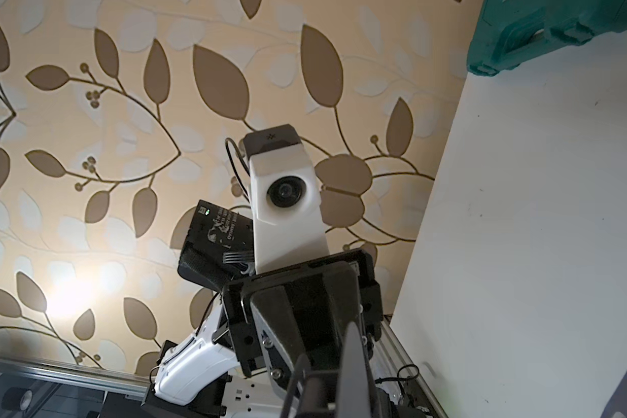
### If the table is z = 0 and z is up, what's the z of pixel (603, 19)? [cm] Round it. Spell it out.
three centimetres

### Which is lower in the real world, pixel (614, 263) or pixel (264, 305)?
pixel (614, 263)

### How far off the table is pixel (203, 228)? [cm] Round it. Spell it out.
thirty-nine centimetres

